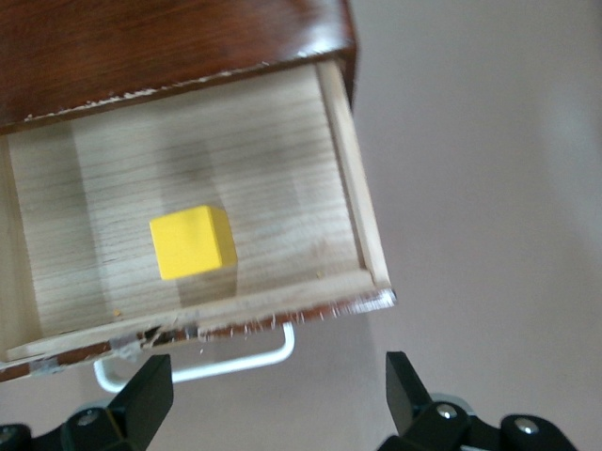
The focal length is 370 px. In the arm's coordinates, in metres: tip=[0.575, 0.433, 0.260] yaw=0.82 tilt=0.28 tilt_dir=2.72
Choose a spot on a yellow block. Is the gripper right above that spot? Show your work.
Yellow block: pixel (193, 240)
Spot straight below the gripper: (313, 311)
Offset right in the image: about -0.079 m
Offset up in the image: about 0.067 m
Image right, in the arm's axes = (cos(yaw), sin(yaw)) = (cos(0.82), sin(0.82)) = (0.682, 0.731)
Image up, in the arm's axes = (-sin(yaw), cos(yaw)) = (-0.731, 0.682)
Move = offset right * image right + offset up * image up = -0.079 * (0.682, 0.731) + 0.067 * (-0.731, 0.682) = (-0.103, -0.012) m
Target = tip + move = (0.575, 0.433) + (-0.103, -0.012) = (0.472, 0.421) m
Distance to move = sqrt((-0.103)^2 + (-0.012)^2) = 0.104 m
Lined up (within 0.02 m)? 0.104 >= 0.02, so no
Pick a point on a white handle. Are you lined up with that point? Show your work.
White handle: pixel (107, 378)
Spot straight below the gripper: (313, 311)
Offset right in the image: about -0.161 m
Offset up in the image: about -0.042 m
Image right, in the arm's axes = (cos(yaw), sin(yaw)) = (cos(0.82), sin(0.82)) = (0.682, 0.731)
Image up, in the arm's axes = (-sin(yaw), cos(yaw)) = (-0.731, 0.682)
Move = offset right * image right + offset up * image up = -0.161 * (0.682, 0.731) + (-0.042) * (-0.731, 0.682) = (-0.079, -0.146) m
Target = tip + move = (0.575, 0.433) + (-0.079, -0.146) = (0.496, 0.287) m
Distance to move = sqrt((-0.079)^2 + (-0.146)^2) = 0.166 m
Lined up (within 0.02 m)? 0.166 >= 0.02, so no
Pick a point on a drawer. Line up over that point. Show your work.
Drawer: pixel (261, 147)
Spot straight below the gripper: (313, 311)
Offset right in the image: about -0.035 m
Offset up in the image: about 0.152 m
Image right, in the arm's axes = (cos(yaw), sin(yaw)) = (cos(0.82), sin(0.82)) = (0.682, 0.731)
Image up, in the arm's axes = (-sin(yaw), cos(yaw)) = (-0.731, 0.682)
Move = offset right * image right + offset up * image up = -0.035 * (0.682, 0.731) + 0.152 * (-0.731, 0.682) = (-0.135, 0.078) m
Target = tip + move = (0.575, 0.433) + (-0.135, 0.078) = (0.440, 0.511) m
Distance to move = sqrt((-0.135)^2 + 0.078^2) = 0.156 m
Lined up to begin with (within 0.02 m)? 0.156 >= 0.02, so no
